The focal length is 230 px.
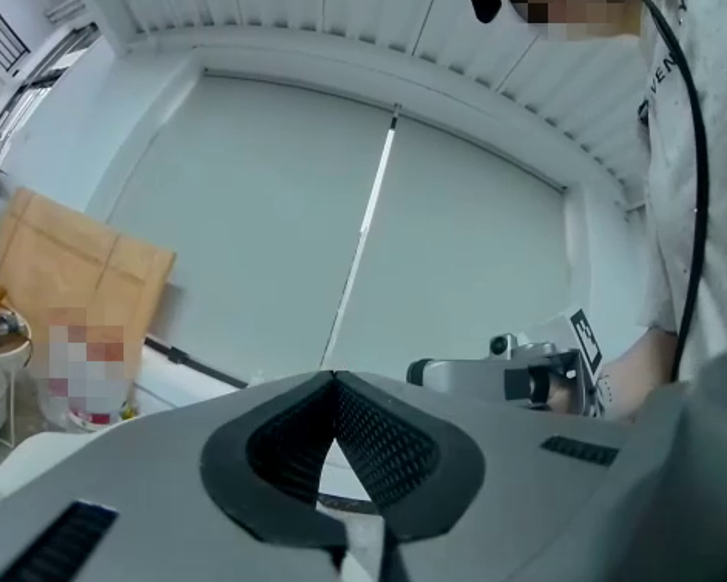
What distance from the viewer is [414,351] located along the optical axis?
4.936 feet

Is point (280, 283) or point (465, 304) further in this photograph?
point (465, 304)

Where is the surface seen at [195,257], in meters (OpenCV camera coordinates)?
(-1.085, -0.196, 1.269)

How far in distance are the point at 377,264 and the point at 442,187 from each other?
833mm

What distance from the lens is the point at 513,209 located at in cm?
181.1

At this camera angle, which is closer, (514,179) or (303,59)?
(303,59)

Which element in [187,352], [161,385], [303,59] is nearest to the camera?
[161,385]

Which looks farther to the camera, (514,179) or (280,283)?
(514,179)

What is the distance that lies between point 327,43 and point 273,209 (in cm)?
151.3

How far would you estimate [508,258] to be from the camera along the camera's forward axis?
173.7 cm

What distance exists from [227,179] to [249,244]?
1.751 feet

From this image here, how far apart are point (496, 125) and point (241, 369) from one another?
9.052ft

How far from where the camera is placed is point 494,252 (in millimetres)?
1712

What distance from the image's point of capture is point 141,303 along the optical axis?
0.932m

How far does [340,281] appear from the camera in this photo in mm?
1447

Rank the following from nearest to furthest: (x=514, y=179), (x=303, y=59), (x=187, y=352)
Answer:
(x=187, y=352)
(x=303, y=59)
(x=514, y=179)

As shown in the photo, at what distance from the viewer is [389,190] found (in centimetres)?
157.8

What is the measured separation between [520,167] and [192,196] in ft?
9.465

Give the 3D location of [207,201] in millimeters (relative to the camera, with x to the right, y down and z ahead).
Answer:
(-1066, -598, 1309)

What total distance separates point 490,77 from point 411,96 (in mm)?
733

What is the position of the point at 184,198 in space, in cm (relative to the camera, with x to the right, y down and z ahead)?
(-125.6, -62.9, 127.3)

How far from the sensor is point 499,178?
182.0 centimetres

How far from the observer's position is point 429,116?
172.1 centimetres
